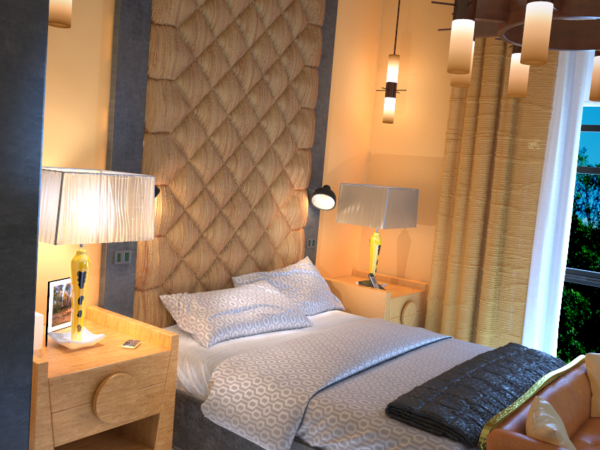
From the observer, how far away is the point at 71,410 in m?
2.53

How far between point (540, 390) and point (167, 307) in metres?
2.01

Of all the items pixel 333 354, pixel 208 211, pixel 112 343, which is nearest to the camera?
pixel 112 343

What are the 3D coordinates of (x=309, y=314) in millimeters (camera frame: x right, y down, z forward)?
(65, 591, 4129)

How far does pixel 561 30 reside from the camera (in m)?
2.80

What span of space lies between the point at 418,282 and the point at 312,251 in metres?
0.91

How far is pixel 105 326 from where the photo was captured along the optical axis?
10.5 feet

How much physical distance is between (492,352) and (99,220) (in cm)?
219

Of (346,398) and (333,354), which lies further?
(333,354)

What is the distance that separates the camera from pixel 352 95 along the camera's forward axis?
199 inches

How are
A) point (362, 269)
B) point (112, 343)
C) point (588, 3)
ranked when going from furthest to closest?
1. point (362, 269)
2. point (112, 343)
3. point (588, 3)

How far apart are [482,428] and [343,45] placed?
3.26m

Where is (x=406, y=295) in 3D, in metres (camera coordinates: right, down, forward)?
(0.80, 0.53, 4.70)

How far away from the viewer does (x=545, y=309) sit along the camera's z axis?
14.4 feet

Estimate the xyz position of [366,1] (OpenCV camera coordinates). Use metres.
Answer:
(0.53, -1.80, 5.04)

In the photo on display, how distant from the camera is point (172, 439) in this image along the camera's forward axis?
3215mm

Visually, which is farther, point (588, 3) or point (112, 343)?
point (112, 343)

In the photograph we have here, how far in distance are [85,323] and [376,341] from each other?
154 centimetres

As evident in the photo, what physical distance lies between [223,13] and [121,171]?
115cm

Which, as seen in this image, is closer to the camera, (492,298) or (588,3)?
(588,3)

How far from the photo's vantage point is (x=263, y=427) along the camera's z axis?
9.00 ft

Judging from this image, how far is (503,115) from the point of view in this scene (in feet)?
14.5

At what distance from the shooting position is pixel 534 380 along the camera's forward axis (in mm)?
3094
